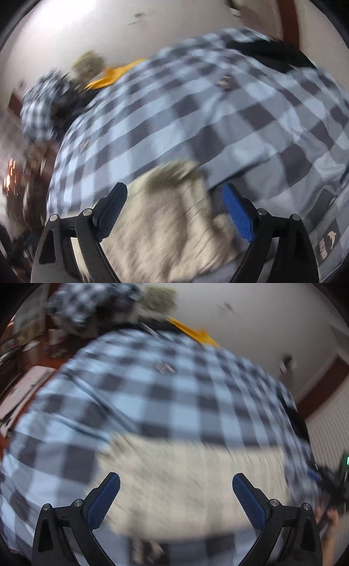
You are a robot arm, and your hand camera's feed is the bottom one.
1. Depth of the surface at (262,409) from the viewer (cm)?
51.6
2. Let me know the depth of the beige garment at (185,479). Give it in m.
0.234
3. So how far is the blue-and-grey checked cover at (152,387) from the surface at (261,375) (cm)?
81.5
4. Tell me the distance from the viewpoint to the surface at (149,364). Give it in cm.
41.1
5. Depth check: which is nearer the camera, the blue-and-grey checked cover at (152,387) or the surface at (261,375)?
blue-and-grey checked cover at (152,387)
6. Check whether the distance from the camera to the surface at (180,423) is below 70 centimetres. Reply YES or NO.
YES.
